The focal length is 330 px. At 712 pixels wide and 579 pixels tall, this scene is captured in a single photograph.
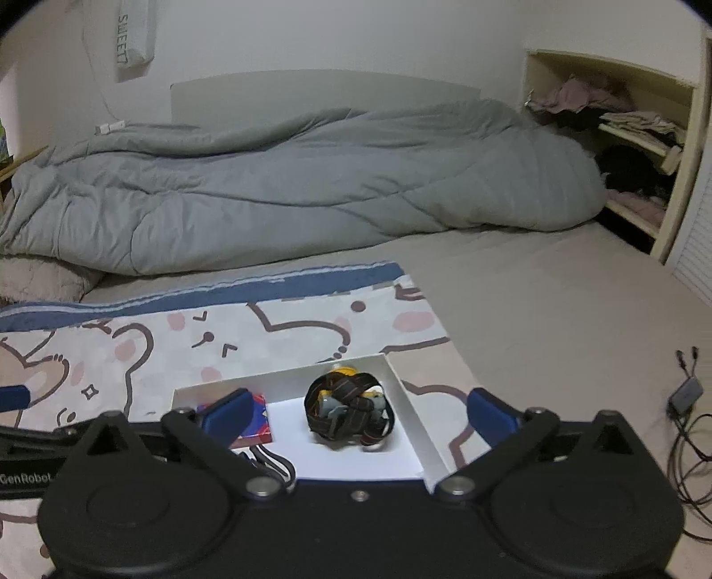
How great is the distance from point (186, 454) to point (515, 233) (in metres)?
0.927

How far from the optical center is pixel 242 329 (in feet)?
1.595

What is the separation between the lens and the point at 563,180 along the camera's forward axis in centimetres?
84.0

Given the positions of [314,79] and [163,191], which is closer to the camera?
[163,191]

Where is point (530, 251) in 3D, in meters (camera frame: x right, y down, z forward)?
(0.426, -0.146, 0.762)

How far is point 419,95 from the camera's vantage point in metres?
1.041

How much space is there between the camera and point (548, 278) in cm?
66.9

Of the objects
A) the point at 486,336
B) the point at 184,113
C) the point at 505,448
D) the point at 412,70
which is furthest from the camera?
the point at 412,70

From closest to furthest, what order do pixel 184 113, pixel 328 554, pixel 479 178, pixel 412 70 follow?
pixel 328 554 < pixel 479 178 < pixel 184 113 < pixel 412 70

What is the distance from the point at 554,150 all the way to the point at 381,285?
0.820m

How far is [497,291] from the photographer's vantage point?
62.1 centimetres

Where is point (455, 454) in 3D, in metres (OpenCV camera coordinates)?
(0.104, 0.165, 0.340)

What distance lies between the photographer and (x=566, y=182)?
840mm

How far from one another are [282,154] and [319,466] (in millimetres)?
737

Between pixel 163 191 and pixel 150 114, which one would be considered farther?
pixel 150 114

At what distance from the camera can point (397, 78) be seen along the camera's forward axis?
99.0 cm

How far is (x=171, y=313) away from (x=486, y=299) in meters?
0.564

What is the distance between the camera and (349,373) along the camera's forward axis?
0.382 m

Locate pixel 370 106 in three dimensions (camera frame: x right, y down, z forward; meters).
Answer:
(0.028, -0.724, 1.026)

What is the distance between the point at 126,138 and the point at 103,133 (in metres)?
0.125

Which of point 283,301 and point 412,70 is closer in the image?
point 283,301

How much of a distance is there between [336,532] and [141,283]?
74.7cm

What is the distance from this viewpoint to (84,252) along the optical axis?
508mm
